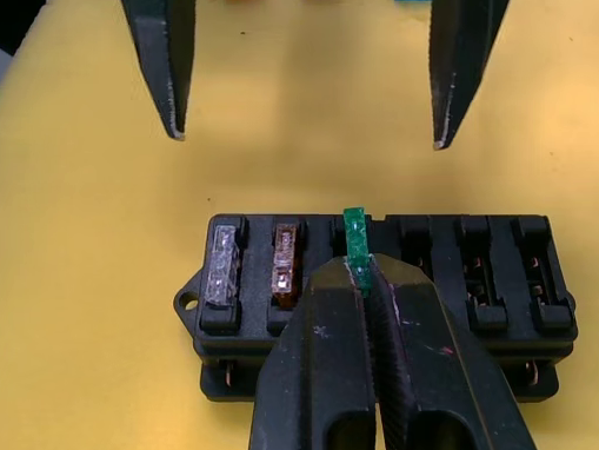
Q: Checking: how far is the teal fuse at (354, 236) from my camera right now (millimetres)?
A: 103 millimetres
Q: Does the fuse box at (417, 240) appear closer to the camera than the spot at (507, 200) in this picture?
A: yep
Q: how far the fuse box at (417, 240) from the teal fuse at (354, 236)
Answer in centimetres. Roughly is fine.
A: 2 centimetres
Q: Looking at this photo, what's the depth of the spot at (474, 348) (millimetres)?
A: 67 millimetres
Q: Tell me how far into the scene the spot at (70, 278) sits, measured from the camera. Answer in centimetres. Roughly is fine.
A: 15 centimetres
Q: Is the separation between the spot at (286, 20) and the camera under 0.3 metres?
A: yep
